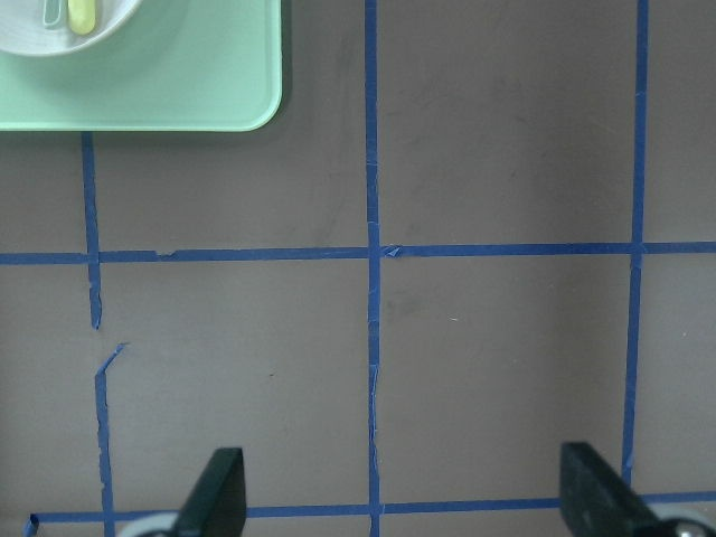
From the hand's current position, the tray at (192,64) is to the left.
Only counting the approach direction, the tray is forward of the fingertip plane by 30 cm.
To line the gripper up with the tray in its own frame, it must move 20 cm up.
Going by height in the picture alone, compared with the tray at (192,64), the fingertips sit lower.
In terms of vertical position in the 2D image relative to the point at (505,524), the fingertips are further up.
